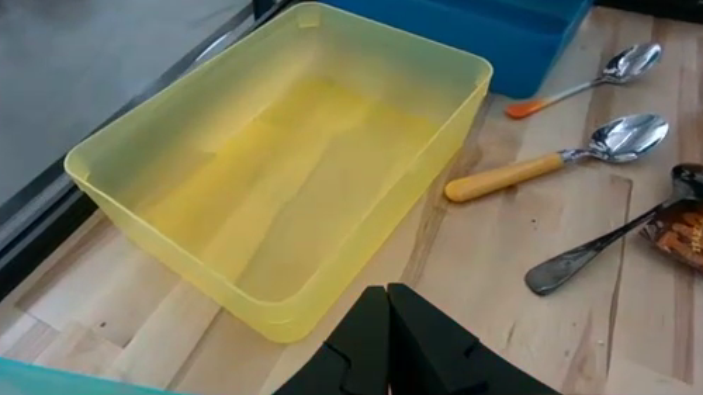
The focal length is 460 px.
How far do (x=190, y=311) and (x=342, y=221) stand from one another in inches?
4.74

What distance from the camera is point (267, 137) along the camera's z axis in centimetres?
39.4

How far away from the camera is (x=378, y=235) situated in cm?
30.1

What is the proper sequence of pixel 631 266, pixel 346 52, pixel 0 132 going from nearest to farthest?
pixel 631 266, pixel 346 52, pixel 0 132

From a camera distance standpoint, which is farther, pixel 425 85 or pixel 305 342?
pixel 425 85

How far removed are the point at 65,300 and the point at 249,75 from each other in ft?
0.73

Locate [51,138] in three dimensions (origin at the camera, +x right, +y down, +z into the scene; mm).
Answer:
(-1165, -228, 1746)

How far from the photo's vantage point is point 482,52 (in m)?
0.41

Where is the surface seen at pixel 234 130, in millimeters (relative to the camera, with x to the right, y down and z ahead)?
(-102, -58, 396)

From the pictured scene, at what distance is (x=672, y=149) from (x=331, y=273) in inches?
12.48

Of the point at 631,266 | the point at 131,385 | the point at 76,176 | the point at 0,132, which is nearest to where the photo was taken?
the point at 131,385

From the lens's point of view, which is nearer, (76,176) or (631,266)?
(76,176)

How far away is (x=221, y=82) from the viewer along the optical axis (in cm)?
37.1

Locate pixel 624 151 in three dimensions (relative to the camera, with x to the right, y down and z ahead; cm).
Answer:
(21.6, -3.6, 36.4)

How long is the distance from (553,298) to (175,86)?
30.0 centimetres

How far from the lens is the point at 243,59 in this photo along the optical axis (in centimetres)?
38.3

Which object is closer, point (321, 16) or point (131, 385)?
point (131, 385)

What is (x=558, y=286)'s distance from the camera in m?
0.29

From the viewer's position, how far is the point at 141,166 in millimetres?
339

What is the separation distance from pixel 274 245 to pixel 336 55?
0.660 ft

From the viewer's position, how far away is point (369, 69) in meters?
0.41

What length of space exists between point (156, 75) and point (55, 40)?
0.66m

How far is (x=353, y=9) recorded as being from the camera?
0.46 m
